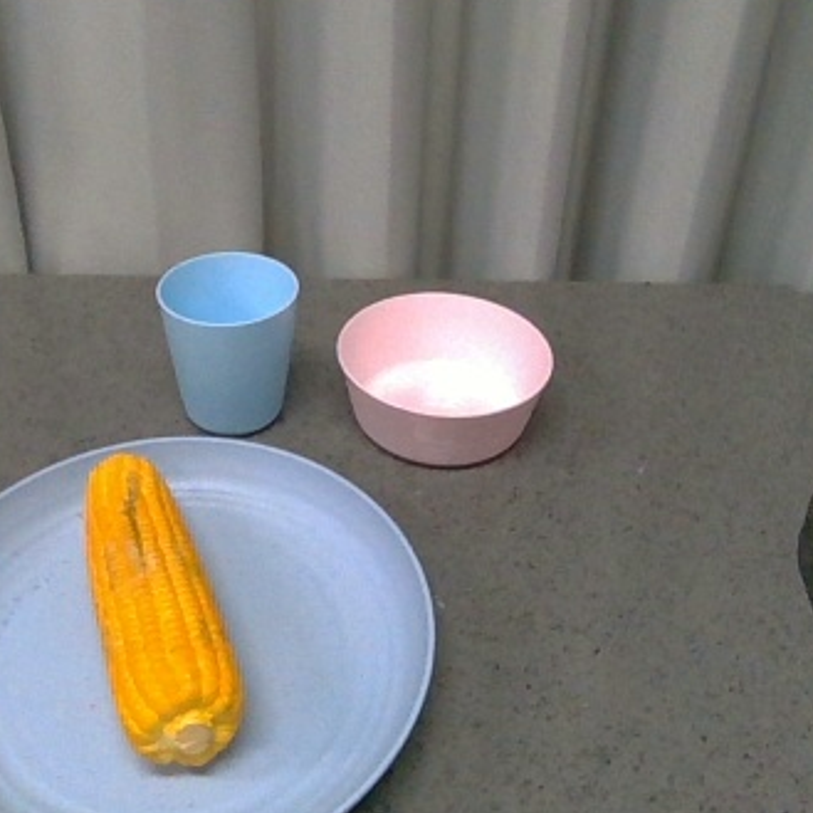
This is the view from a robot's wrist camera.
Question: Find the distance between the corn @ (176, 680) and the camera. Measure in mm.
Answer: 357 mm.

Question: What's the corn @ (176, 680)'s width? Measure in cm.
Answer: 4.6 cm.

